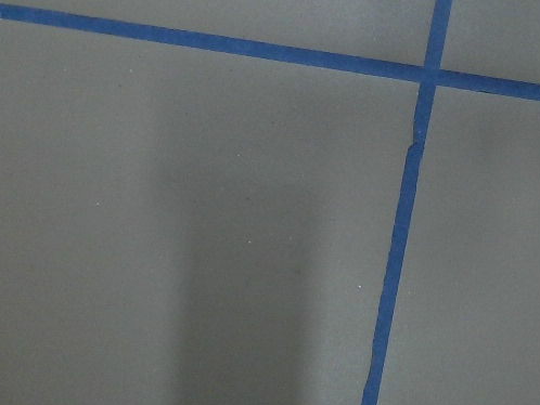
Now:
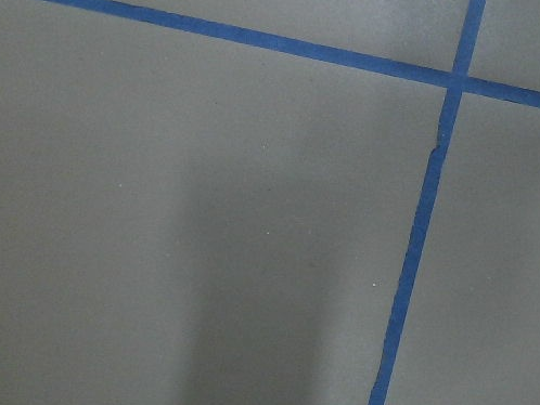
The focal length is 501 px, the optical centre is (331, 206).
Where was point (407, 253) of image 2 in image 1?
[390, 253]
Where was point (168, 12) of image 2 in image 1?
[129, 22]
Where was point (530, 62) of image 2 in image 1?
[503, 50]
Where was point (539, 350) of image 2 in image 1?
[528, 340]
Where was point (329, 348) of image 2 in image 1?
[318, 352]
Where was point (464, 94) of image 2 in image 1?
[438, 88]
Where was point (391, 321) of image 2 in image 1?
[379, 321]
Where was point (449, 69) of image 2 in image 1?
[421, 63]
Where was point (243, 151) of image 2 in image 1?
[217, 160]
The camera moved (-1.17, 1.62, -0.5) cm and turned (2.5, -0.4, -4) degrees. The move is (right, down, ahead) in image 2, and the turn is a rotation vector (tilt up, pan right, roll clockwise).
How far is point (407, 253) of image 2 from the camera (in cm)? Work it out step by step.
In image 1: (390, 253)
Lens distortion: small
Without the rotation = (390, 253) rotated by (-2.5, 0.4, 4) degrees = (390, 279)
Shift in y = 279 − 253 = 26 px
Pixels from centre = 279 − 206 = 73 px
Depth = (focal length × move down − pixels from centre × move ahead) ÷ shift = (501 × 1.62 − 73 × (-0.5)) ÷ 26 = (811.62 − (-36.5)) ÷ 26 = 848.12 ÷ 26 = 32.6 cm
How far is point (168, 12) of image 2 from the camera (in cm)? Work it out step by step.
In image 1: (129, 22)
Lens distortion: small
Without the rotation = (129, 22) rotated by (-2.5, 0.4, 4) degrees = (148, 34)
Shift in y = 34 − 12 = 22 px
Pixels from centre = 34 − 206 = -172 px
Depth = (focal length × move down − pixels from centre × move ahead) ÷ shift = (501 × 1.62 − (-172) × (-0.5)) ÷ 22 = (811.62 − 86) ÷ 22 = 725.62 ÷ 22 = 33.0 cm
